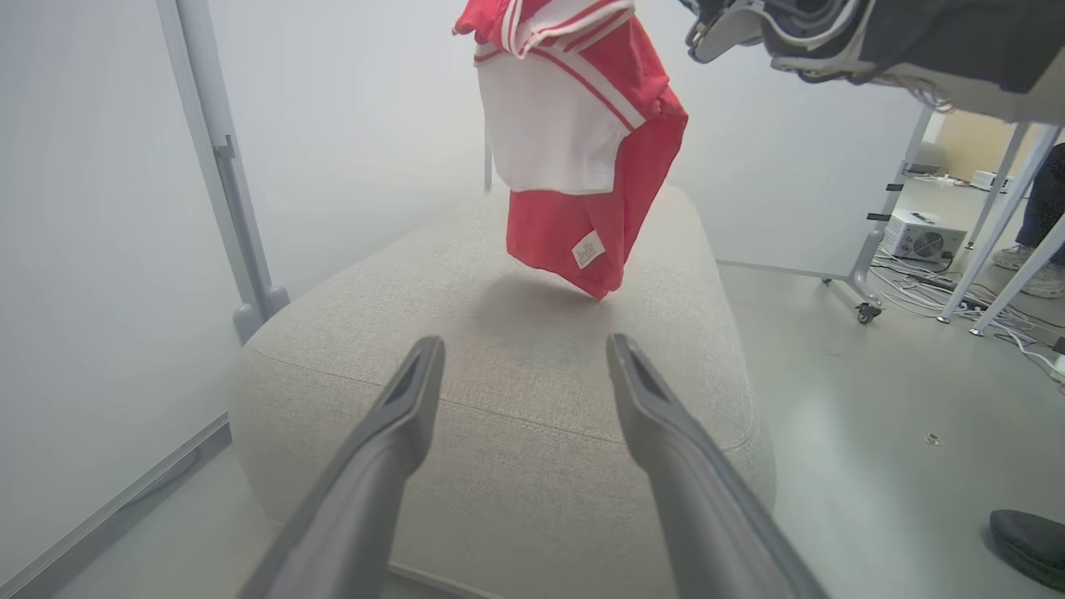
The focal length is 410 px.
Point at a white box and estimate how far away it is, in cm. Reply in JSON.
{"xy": [920, 238], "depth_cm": 180.2}
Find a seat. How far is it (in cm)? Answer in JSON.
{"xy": [498, 398], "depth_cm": 35.3}
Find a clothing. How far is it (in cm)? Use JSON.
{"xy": [573, 150], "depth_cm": 31.0}
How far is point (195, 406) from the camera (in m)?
0.636
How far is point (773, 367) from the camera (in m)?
1.033
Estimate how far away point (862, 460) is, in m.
0.768
